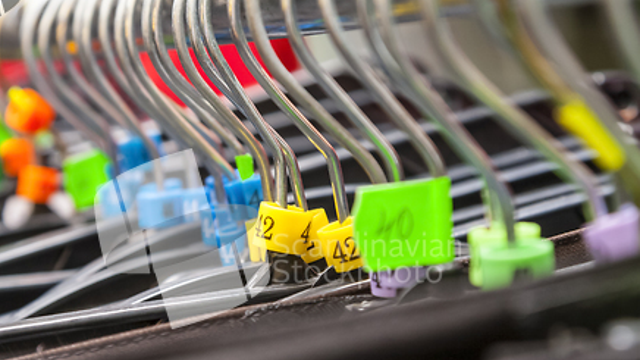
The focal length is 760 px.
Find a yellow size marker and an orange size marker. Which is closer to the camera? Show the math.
Yellow size marker: at (282, 229), depth: about 21.6 cm
Orange size marker: at (28, 110), depth: about 33.0 cm
Depths: 21.6 < 33.0
Closer: yellow size marker
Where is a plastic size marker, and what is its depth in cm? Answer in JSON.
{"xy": [404, 224], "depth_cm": 18.9}
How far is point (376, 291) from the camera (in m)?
0.205
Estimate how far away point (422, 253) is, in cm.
19.3
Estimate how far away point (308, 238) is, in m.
0.219
